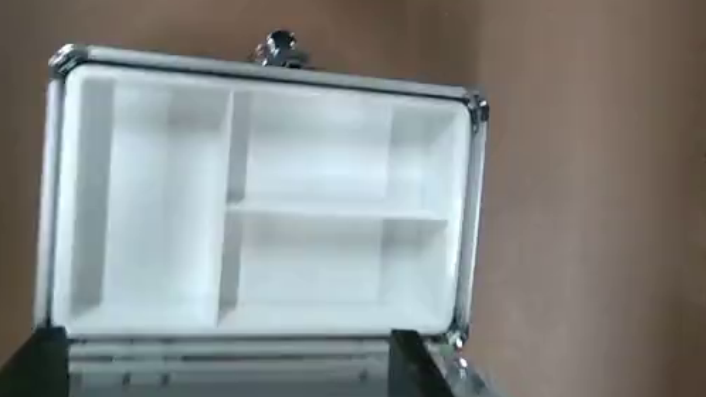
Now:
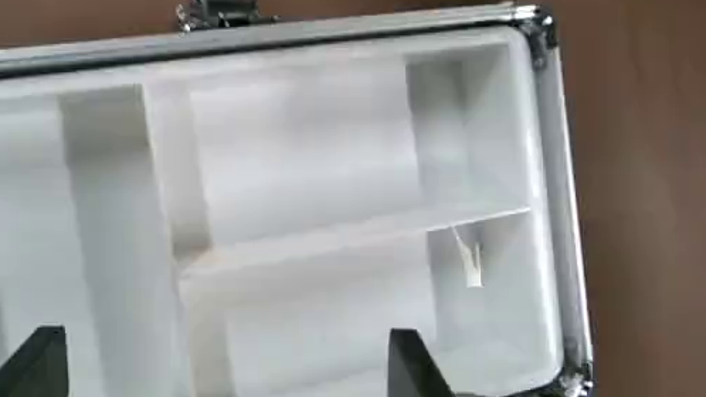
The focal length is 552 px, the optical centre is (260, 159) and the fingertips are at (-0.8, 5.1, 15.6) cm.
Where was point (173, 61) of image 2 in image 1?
[249, 80]
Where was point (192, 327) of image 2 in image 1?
[226, 248]
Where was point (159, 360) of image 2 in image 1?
[197, 263]
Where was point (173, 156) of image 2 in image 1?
[233, 136]
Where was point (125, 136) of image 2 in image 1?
[205, 118]
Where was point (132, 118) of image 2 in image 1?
[215, 109]
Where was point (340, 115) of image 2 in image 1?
[345, 135]
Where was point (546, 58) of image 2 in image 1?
[478, 127]
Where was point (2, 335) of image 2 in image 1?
[106, 223]
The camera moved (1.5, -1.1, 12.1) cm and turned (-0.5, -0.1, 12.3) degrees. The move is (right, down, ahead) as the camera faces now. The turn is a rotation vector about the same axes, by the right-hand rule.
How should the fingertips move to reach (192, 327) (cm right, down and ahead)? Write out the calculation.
In image 1: (226, 248)
Lens distortion: small
Corrected for the turn = (226, 248) rotated by (0.5, 0.1, -12.3) degrees = (246, 248)
Parallax in y = 248 - 327 = -79 px
Pixels from centre = 248 - 159 = 89 px
Depth = (focal length × move down - pixels from centre × move ahead) / parallax = (552 × (-1.1) - 89 × 12.1) / (-79) = (-607.2 - 1076.9) / (-79) = -1684.1 / (-79) = 21.3 cm
Right of the camera = (x - centre x) × depth / focal length = (192 - 260) × 21.3 / 552 = -2.6 cm
Down from the camera = (y - centre y) × depth / focal length = (327 - 159) × 21.3 / 552 = 6.5 cm
Offset = (right, down, depth) - fingertips = (-2.6, 6.5, 21.3) - (-0.8, 5.1, 15.6) = (-1.8, 1.4, 5.7) cm
Would closing now pinch that exact spot? no
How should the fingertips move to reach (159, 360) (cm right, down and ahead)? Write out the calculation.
In image 1: (197, 263)
Lens distortion: small
Corrected for the turn = (197, 263) rotated by (0.5, 0.1, -12.3) degrees = (221, 269)
Parallax in y = 269 - 360 = -91 px
Pixels from centre = 269 - 159 = 110 px
Depth = (focal length × move down - pixels from centre × move ahead) / parallax = (552 × (-1.1) - 110 × 12.1) / (-91) = (-607.2 - 1331) / (-91) = -1938.2 / (-91) = 21.3 cm
Right of the camera = (x - centre x) × depth / focal length = (159 - 260) × 21.3 / 552 = -3.9 cm
Down from the camera = (y - centre y) × depth / focal length = (360 - 159) × 21.3 / 552 = 7.8 cm
Offset = (right, down, depth) - fingertips = (-3.9, 7.8, 21.3) - (-0.8, 5.1, 15.6) = (-3.1, 2.7, 5.7) cm
Would closing now pinch that exact spot? no
